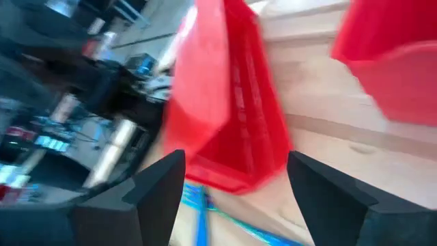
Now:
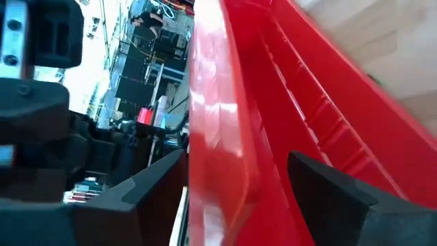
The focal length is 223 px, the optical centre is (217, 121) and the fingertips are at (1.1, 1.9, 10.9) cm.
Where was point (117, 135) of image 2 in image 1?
[101, 66]
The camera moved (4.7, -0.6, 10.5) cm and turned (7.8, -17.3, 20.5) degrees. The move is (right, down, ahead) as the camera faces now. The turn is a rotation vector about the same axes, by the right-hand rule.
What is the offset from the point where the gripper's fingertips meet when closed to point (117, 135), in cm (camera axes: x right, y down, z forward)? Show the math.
In image 1: (101, 66)
Lens distortion: small
Without the rotation = (101, 66) rotated by (-7.8, 17.3, -20.5) degrees = (172, 129)
Disparity in x = 172 - 117 = 55 px
Pixels from centre = 172 - 217 = -45 px
Depth = (focal length * move right - pixels from centre * move ahead) / disparity = (223 * 4.7 - (-45) * 10.5) / 55 = (1048.1 - (-472.5)) / 55 = 1520.6 / 55 = 27.6 cm
Right of the camera = (x - centre x) * depth / focal length = (117 - 217) * 27.6 / 223 = -12.4 cm
Down from the camera = (y - centre y) * depth / focal length = (135 - 121) * 27.6 / 223 = 1.7 cm
From the fingertips = (right, down, depth) - fingertips = (-12.4, 1.7, 27.6) - (1.1, 1.9, 10.9) = (-13.5, -0.2, 16.7) cm
Would closing now pinch that exact spot? no
